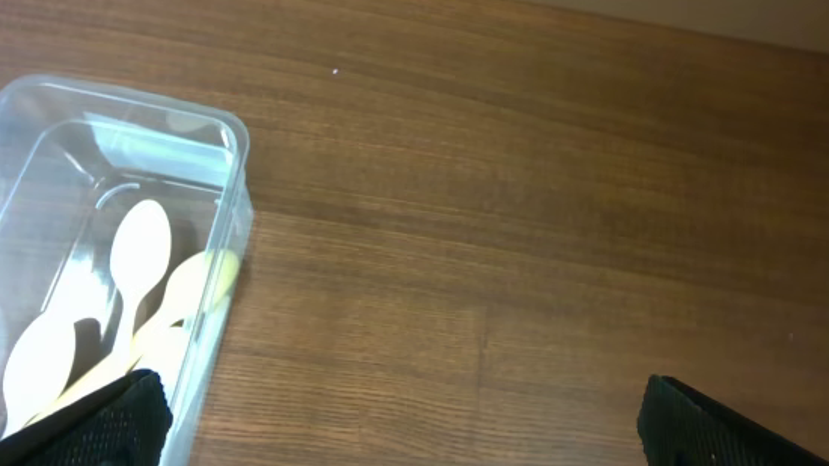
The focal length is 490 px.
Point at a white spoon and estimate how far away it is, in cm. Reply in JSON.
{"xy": [42, 352], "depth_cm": 28.7}
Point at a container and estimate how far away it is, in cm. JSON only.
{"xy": [103, 145], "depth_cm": 31.1}
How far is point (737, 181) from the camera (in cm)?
42.0
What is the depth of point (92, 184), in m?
0.337
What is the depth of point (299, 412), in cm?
31.2
